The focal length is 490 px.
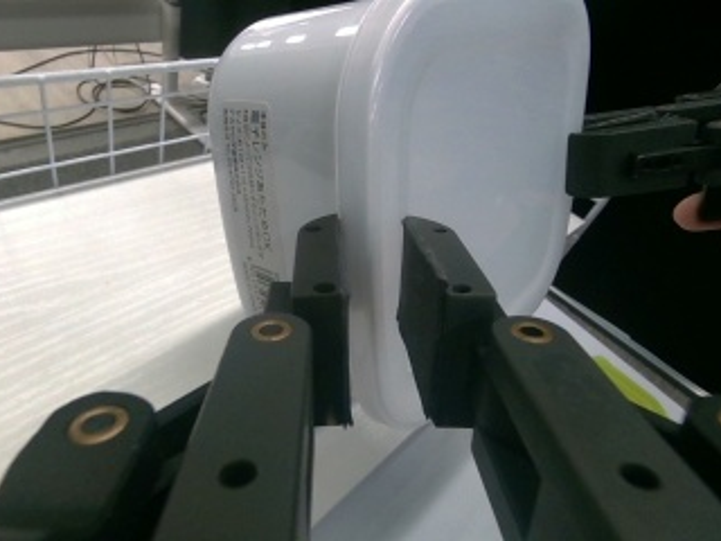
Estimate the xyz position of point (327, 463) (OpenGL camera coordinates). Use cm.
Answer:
(-2.4, -13.9, -35.0)

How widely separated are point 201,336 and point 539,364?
0.379 meters

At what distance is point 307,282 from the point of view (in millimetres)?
85

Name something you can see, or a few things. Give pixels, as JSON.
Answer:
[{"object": "container", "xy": [447, 145]}]

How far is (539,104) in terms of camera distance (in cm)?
17.8

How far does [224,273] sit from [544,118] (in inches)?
13.94

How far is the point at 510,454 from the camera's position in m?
0.073

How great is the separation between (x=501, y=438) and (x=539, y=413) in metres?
0.019

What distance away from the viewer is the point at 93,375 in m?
0.355

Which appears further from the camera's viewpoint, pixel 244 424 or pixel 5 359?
pixel 5 359

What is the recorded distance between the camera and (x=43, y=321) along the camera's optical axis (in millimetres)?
375

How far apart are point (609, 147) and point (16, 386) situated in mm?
389

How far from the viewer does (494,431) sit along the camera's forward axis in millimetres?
76

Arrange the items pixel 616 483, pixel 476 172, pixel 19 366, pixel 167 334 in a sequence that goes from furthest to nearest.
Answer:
pixel 167 334 → pixel 19 366 → pixel 476 172 → pixel 616 483

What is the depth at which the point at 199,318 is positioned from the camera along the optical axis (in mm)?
423

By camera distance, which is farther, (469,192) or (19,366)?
(19,366)

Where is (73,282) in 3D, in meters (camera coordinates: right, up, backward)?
(-0.249, -0.011, -0.410)

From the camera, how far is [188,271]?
45.8cm
